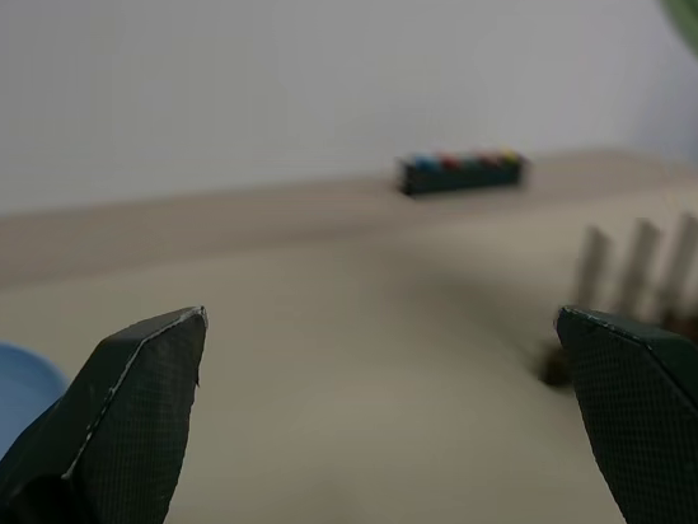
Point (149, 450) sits 0.07 meters from the camera.
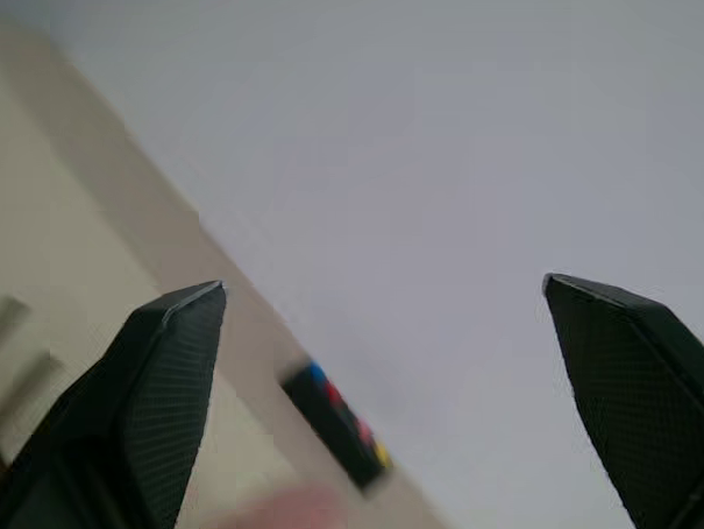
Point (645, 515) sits 0.07 meters from the camera.
